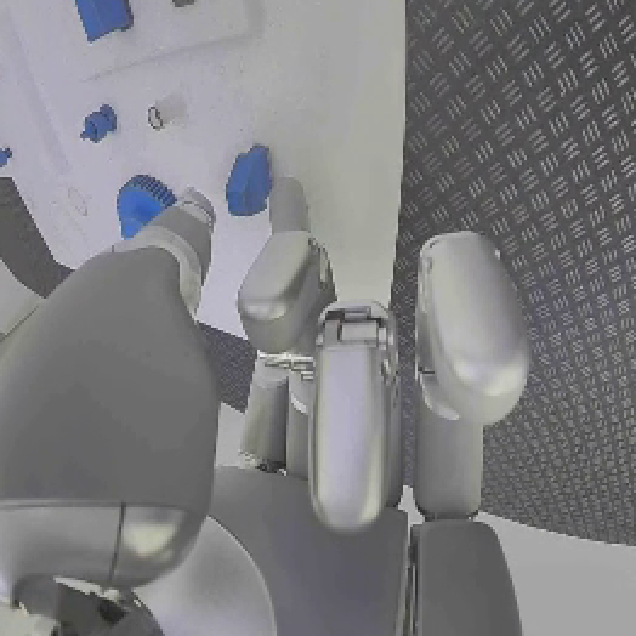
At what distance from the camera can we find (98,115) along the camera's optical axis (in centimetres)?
13.5

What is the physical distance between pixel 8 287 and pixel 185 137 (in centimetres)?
161.2

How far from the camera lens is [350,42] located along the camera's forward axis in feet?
0.308

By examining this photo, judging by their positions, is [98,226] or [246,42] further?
[98,226]

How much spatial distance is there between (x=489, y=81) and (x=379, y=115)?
0.039 metres

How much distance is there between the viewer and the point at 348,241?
0.145m

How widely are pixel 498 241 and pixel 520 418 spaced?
0.348 feet

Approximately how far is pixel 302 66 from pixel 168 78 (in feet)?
0.211

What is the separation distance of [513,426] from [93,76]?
0.289 metres

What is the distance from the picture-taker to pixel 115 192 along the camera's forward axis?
186 millimetres

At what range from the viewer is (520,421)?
0.614 feet

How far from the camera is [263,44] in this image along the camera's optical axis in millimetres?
101

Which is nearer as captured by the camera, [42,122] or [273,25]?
[273,25]

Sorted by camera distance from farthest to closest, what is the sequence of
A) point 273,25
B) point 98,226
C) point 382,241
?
point 98,226 → point 382,241 → point 273,25

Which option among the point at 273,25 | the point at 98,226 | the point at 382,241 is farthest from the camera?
the point at 98,226

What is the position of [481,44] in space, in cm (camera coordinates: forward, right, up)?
(8.6, 5.6, 6.6)

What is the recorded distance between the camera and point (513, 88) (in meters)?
0.091

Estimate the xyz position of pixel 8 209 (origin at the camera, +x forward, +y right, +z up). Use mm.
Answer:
(304, -416, 115)

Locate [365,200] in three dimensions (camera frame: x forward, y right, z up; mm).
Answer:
(130, 20, 37)

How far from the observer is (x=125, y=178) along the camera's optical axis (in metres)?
0.173

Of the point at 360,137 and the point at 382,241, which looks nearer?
the point at 360,137

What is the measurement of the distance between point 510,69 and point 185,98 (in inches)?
5.07

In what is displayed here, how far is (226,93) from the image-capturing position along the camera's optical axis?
0.387 ft
